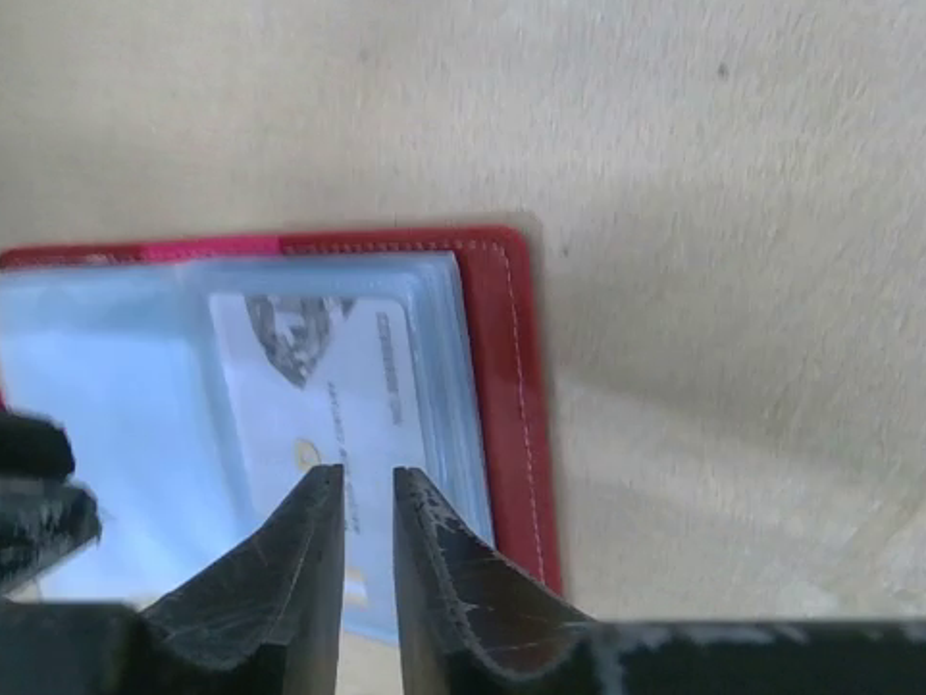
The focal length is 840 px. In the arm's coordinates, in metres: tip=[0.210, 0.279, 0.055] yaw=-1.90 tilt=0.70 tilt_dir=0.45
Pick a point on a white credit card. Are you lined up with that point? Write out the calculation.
White credit card: pixel (310, 353)
Where the gripper would land if lowered vertically: (449, 424)
Error right in the picture ≈ -0.033 m
Error up in the picture ≈ 0.011 m
Picture right, in the arm's axes = (cos(yaw), sin(yaw)) = (cos(-1.90), sin(-1.90)) = (-0.323, -0.946)
Picture up, in the arm's axes = (-sin(yaw), cos(yaw)) = (0.946, -0.323)
Move = error right × picture right + error up × picture up = -0.033 × (-0.323, -0.946) + 0.011 × (0.946, -0.323) = (0.021, 0.028) m
New position = tip + move = (0.210, 0.279) + (0.021, 0.028) = (0.231, 0.307) m
Length of the move = √(0.021² + 0.028²) = 0.035 m
Lined up (within 0.02 m)? 0.035 ≥ 0.02, so no
